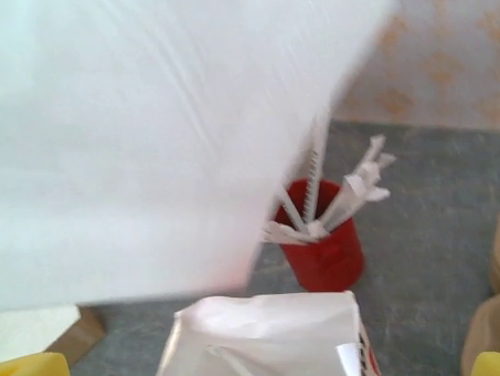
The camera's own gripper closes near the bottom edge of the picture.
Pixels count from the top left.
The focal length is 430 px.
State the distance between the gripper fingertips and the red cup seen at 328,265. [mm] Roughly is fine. 393 millimeters
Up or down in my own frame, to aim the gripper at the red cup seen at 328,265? down
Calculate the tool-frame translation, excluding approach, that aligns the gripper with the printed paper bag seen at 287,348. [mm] 13 millimeters to the right / 145 millimeters down
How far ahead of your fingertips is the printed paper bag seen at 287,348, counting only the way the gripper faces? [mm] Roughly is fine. 158 millimeters
